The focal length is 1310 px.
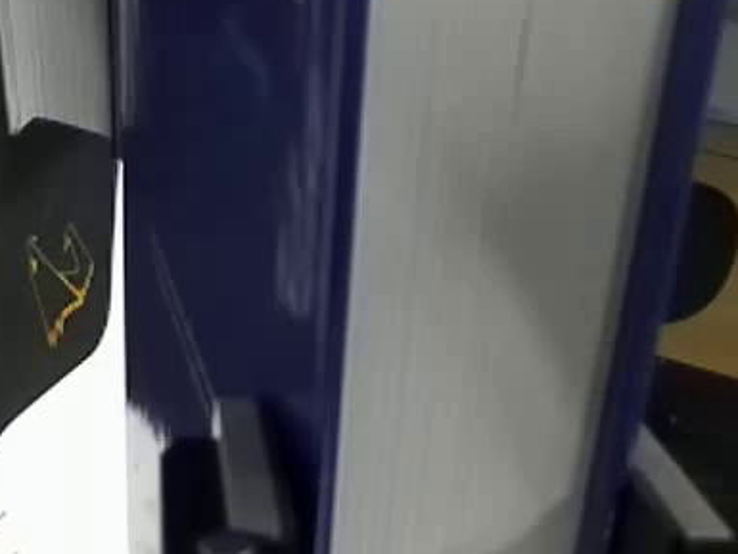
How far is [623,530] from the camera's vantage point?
152 millimetres

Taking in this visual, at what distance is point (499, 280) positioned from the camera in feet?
0.456

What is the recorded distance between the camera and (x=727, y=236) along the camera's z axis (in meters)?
3.419

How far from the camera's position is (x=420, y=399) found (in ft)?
0.470

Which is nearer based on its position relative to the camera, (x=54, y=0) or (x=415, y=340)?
(x=415, y=340)

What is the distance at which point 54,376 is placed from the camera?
550 millimetres

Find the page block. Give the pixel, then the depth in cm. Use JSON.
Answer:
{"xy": [531, 117], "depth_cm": 13.3}

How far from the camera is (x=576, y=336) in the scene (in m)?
0.143

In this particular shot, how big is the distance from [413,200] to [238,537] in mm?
38

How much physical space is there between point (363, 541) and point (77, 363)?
0.443m

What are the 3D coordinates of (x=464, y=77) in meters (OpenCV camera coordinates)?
(0.009, -0.019, 0.130)

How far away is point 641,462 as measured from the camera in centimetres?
15.4

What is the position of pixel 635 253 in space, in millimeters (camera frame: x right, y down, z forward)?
(26, -2, 140)

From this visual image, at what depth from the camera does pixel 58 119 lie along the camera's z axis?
49.4 cm

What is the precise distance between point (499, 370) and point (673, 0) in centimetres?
4.1
